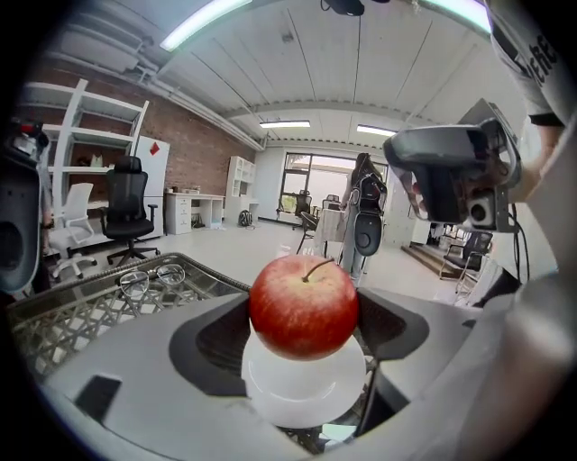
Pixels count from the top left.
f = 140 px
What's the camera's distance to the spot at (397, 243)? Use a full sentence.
Along the camera's viewing axis, the spot at (397, 243) is 9.8 feet out.

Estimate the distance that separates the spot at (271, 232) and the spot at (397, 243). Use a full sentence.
The Euclidean distance from the spot at (271, 232) to the spot at (397, 243) measures 10.3 feet.

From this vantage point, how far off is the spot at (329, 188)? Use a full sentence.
In camera coordinates, the spot at (329, 188) has a depth of 12.3 feet.

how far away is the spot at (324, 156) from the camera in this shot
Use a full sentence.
Measured from the camera, the spot at (324, 156) is 12.0 feet away.

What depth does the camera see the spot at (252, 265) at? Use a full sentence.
The distance from the camera to the spot at (252, 265) is 4.8 feet.

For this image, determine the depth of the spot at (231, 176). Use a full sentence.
The z-distance from the camera to the spot at (231, 176) is 10.3 feet.

